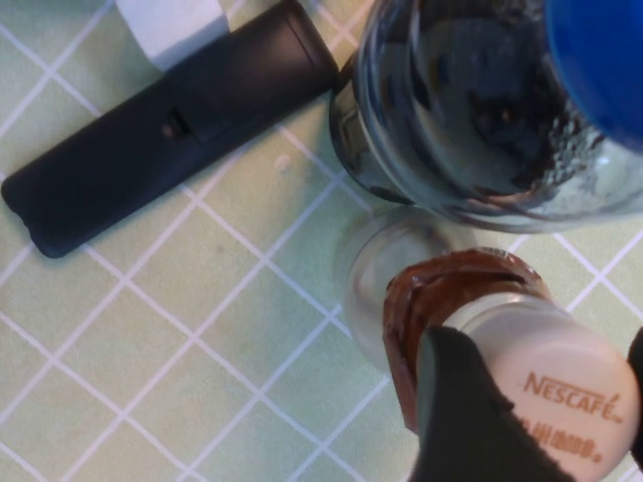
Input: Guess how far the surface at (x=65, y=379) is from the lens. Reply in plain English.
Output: The surface at (x=65, y=379) has a depth from the camera of 27.3cm.
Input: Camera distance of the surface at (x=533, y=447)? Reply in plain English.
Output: The distance between the camera and the surface at (x=533, y=447) comes out to 7.0cm.
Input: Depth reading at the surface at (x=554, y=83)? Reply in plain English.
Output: The range from the camera to the surface at (x=554, y=83) is 9.0cm.
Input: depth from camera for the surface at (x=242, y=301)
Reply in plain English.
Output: Along the camera's viewing axis, the surface at (x=242, y=301) is 27.1cm out.
